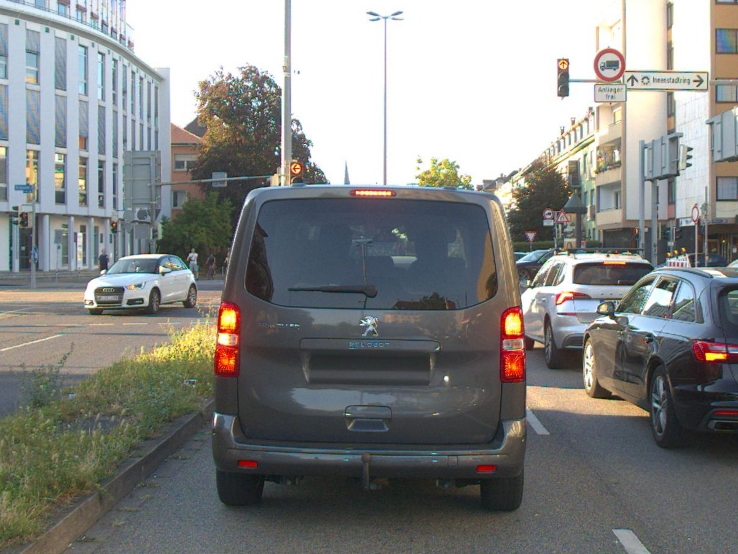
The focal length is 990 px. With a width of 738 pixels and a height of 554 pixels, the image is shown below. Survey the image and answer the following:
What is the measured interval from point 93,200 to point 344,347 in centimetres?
6671

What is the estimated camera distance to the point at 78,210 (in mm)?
67674

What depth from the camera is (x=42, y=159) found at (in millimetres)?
64367

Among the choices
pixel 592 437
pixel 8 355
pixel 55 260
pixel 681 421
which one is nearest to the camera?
pixel 681 421

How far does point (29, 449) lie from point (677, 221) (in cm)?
6120

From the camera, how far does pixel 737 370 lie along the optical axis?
717 cm

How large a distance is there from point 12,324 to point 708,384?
18.2 meters

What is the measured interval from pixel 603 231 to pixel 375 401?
240 feet

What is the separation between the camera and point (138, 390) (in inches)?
370

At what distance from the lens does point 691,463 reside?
7.38 m

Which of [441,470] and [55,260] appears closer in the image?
[441,470]

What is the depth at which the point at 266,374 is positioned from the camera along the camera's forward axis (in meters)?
5.54

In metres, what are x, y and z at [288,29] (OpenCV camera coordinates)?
(-1.71, -5.03, 21.19)

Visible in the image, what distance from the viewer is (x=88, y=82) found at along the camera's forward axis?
6869 cm

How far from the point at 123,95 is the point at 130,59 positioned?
312 cm

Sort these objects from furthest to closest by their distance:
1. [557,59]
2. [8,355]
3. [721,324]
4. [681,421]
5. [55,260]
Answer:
[55,260]
[557,59]
[8,355]
[681,421]
[721,324]

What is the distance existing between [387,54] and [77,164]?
24011 mm

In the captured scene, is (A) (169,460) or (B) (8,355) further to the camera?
(B) (8,355)

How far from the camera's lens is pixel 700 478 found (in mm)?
6904

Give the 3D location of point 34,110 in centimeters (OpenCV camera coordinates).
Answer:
(-2125, -1008, 6378)

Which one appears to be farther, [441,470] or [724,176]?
[724,176]

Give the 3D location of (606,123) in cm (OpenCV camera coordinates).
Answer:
(1772, -1086, 7289)

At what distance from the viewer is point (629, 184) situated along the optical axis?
6620cm
